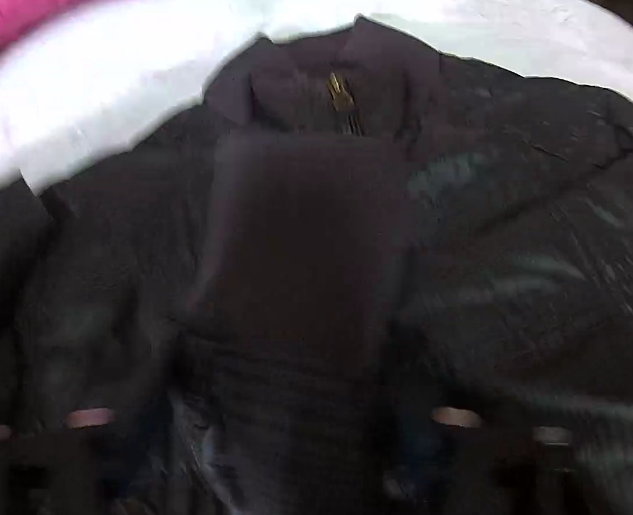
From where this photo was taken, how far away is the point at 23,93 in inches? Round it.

11

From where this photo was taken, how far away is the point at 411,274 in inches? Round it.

5

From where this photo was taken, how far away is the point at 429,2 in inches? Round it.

11

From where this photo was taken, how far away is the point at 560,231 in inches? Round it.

5

